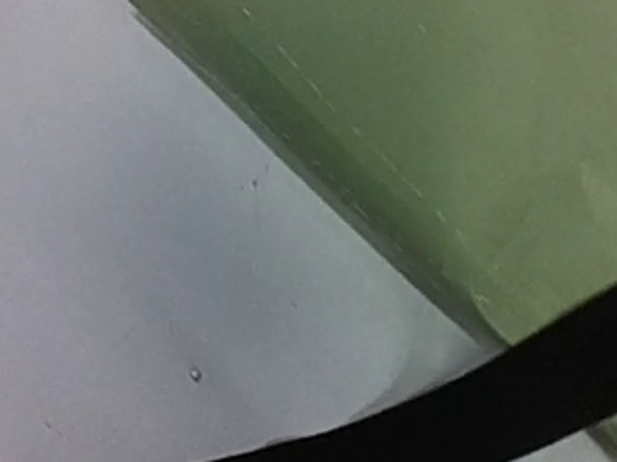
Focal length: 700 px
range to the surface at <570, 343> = 14.5 cm
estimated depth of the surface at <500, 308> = 15.1 cm
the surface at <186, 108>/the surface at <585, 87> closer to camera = the surface at <585, 87>
